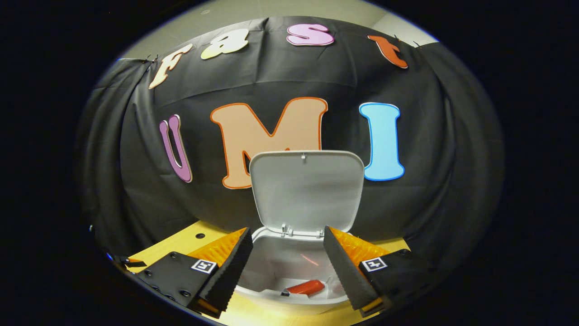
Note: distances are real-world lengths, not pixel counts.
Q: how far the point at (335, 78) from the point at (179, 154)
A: Close to 60.9 cm.
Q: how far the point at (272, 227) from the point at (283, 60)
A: Close to 56.0 cm.
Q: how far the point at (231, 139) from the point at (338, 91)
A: Close to 36.6 cm.
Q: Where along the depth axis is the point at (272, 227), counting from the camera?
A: Depth: 32.4 cm.
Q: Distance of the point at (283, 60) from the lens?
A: The point at (283, 60) sits about 35.2 cm away.
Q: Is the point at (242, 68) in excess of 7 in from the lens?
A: yep
